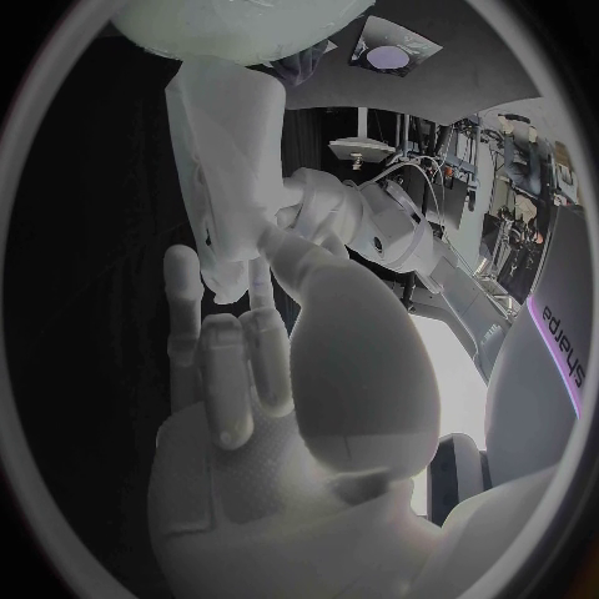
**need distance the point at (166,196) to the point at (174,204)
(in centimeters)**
3.5 centimeters.

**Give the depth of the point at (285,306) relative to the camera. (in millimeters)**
1756 millimeters.

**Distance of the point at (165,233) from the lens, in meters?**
0.419 meters.

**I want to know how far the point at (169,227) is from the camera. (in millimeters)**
428 millimeters.

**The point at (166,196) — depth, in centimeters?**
39.2 centimeters.

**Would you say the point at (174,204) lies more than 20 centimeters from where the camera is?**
Yes.

